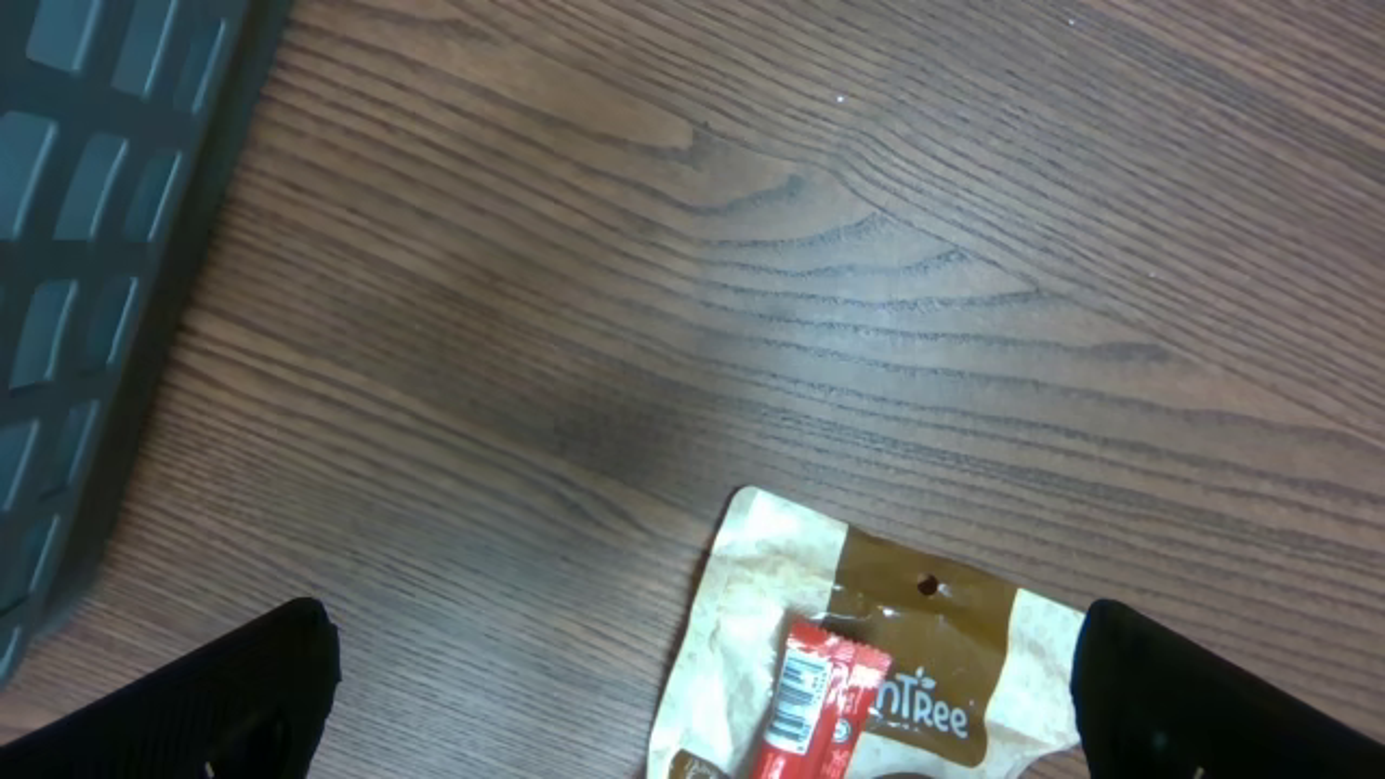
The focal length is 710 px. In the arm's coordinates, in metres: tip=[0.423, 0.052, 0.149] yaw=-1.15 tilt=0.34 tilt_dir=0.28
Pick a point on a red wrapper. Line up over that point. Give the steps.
Red wrapper: at (834, 669)
Where the gripper would land: (670, 432)
Offset right in the picture ≈ 0.054 m
Offset up in the picture ≈ -0.073 m
Picture right, in the arm's axes = (cos(yaw), sin(yaw)) = (cos(-1.15), sin(-1.15)) = (0.408, -0.913)
Picture up, in the arm's axes = (-sin(yaw), cos(yaw)) = (0.913, 0.408)
Move = offset right × picture right + offset up × picture up = 0.054 × (0.408, -0.913) + (-0.073) × (0.913, 0.408) = (-0.045, -0.079) m
Goal = tip + move = (0.423, 0.052) + (-0.045, -0.079) = (0.378, -0.027) m
Length of the move = √((-0.045)² + (-0.079)²) = 0.091 m
Already lined up (within 0.02 m)? 0.091 ≥ 0.02, so no
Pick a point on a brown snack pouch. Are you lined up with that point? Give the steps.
Brown snack pouch: at (979, 639)
Where the gripper would land: (670, 432)
Offset right in the picture ≈ 0.113 m
Offset up in the picture ≈ -0.075 m
Picture right, in the arm's axes = (cos(yaw), sin(yaw)) = (cos(-1.15), sin(-1.15)) = (0.408, -0.913)
Picture up, in the arm's axes = (-sin(yaw), cos(yaw)) = (0.913, 0.408)
Move = offset right × picture right + offset up × picture up = 0.113 × (0.408, -0.913) + (-0.075) × (0.913, 0.408) = (-0.022, -0.134) m
Goal = tip + move = (0.423, 0.052) + (-0.022, -0.134) = (0.401, -0.082) m
Length of the move = √((-0.022)² + (-0.134)²) = 0.136 m
Lined up (within 0.02 m)? 0.136 ≥ 0.02, so no
